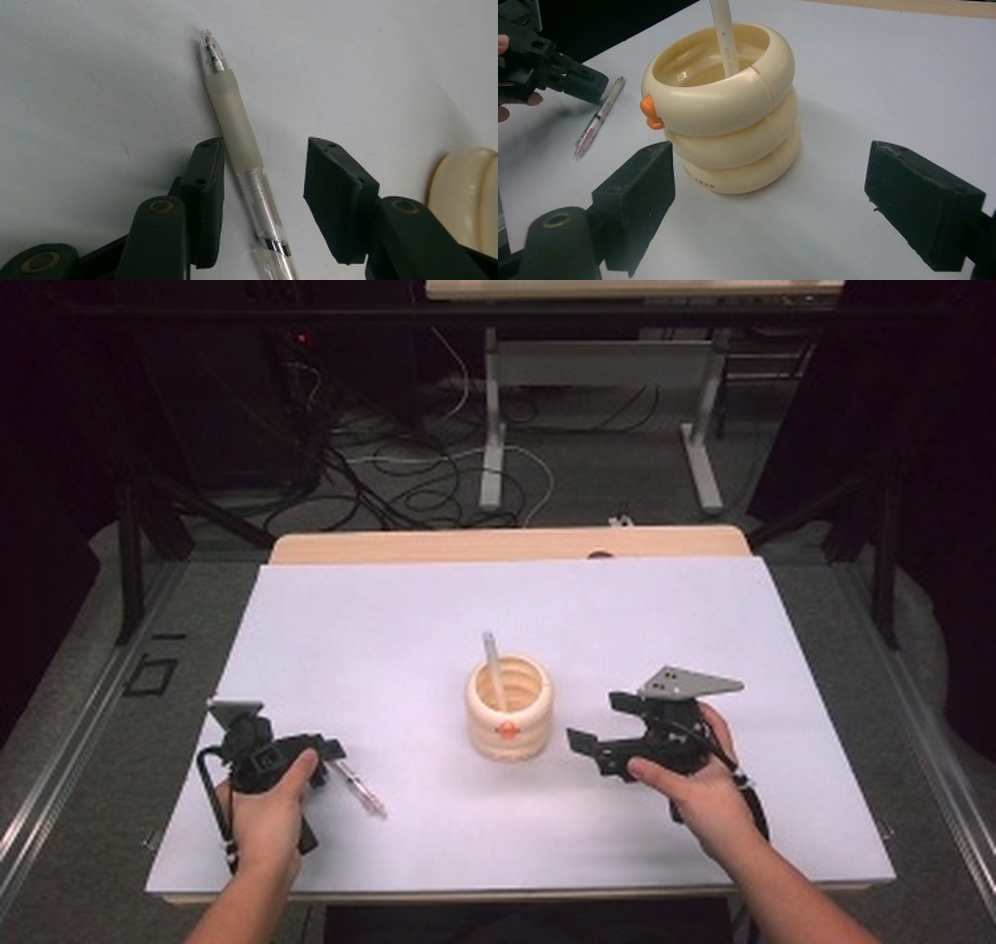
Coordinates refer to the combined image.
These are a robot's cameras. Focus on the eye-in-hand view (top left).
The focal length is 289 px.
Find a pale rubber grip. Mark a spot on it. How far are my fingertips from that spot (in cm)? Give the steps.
Where the fingertips would meet: at (272, 175), depth ≈ 11.2 cm
Pale rubber grip: at (246, 165), depth ≈ 11.3 cm
Forward = object depth - fingertip depth = 11.3 - 11.2 = 0.1 cm
Right of the fingertips ≈ -1.0 cm
Down from the fingertips ≈ -0.4 cm
Straight-line distance = √(forward² + right² + down²) = √(0.1² + (-1.0)² + (-0.4)²) = 1.1 cm
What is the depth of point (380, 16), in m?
0.182
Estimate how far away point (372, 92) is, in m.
0.177
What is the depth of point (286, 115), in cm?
13.5
